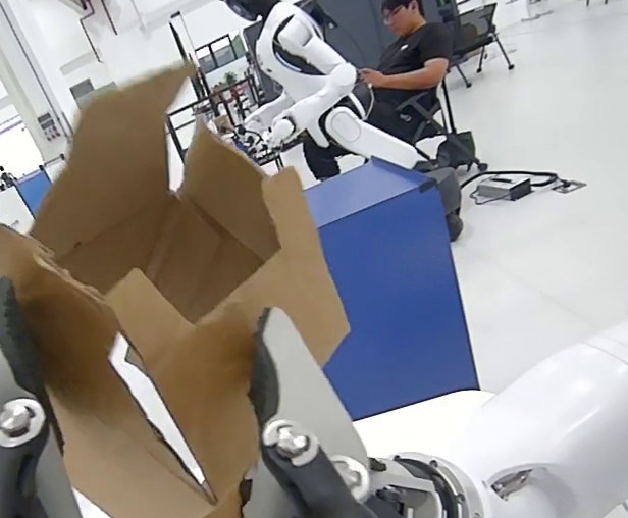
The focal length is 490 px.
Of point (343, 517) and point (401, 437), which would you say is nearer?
point (343, 517)

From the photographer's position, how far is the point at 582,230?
7.756 feet

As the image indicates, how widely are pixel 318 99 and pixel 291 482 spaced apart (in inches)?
87.77

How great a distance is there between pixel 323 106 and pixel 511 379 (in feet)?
4.265

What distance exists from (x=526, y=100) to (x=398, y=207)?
3989mm

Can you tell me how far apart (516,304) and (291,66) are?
52.99 inches

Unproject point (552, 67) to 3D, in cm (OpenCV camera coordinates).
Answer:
(213.3, -173.0, 526.3)

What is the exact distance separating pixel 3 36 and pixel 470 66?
18.733ft

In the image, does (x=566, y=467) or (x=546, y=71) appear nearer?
(x=566, y=467)

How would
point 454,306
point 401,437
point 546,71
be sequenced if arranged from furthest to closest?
1. point 546,71
2. point 454,306
3. point 401,437

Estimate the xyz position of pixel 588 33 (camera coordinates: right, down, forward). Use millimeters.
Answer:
(2813, -2333, 6052)

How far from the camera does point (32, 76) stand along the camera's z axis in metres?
5.844

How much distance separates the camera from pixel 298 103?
216.5 centimetres

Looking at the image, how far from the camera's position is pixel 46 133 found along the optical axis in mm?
6068

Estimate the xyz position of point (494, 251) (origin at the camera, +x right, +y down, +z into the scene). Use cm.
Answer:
(78.6, -2.5, 243.5)

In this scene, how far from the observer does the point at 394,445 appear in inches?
23.69

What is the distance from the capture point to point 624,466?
358 millimetres

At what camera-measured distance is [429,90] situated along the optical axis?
316.9 centimetres

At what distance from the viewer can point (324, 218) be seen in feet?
3.485

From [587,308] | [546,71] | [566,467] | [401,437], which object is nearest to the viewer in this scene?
[566,467]

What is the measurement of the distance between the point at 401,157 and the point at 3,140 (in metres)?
5.790

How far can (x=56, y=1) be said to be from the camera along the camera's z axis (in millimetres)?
6751
